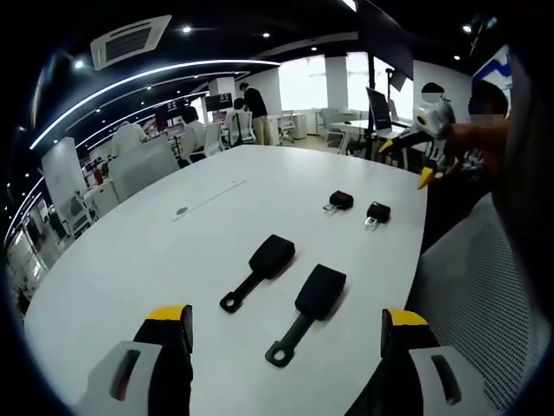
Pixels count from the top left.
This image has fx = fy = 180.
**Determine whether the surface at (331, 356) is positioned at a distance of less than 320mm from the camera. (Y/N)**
Y

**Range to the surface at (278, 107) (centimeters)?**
497.2cm

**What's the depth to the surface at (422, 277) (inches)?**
9.7in

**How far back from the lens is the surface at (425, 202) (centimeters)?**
42.1cm

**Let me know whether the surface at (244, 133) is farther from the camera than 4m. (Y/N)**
N

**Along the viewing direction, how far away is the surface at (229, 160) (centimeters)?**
85.1cm

